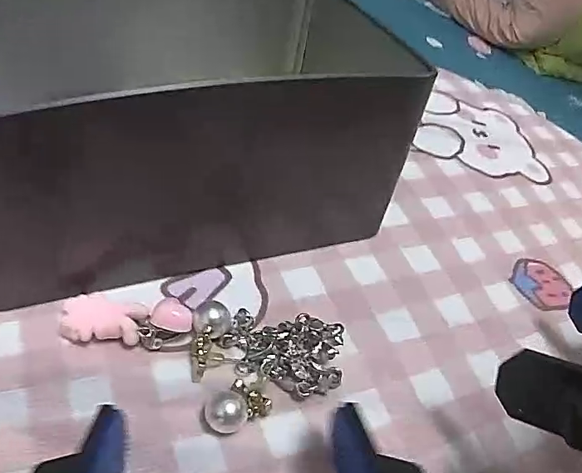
[INFO] range to the point at [195, 307]: 155 mm.
[INFO] range the point at [195, 307] to the point at [367, 279]: 60 mm.
[INFO] the point at [490, 95]/the point at [367, 279] farther from lens: The point at [490, 95].
